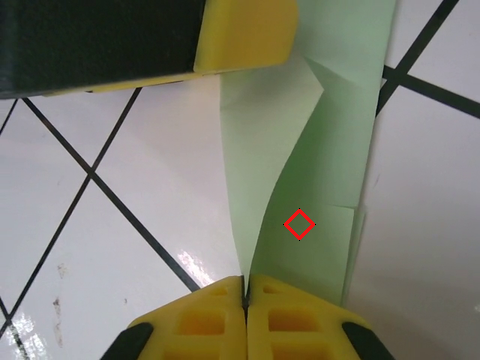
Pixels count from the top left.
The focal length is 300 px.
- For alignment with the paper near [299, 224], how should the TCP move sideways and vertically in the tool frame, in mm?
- Right: 18 mm, up: 16 mm
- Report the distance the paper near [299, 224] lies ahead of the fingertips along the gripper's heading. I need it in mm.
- About 15 mm
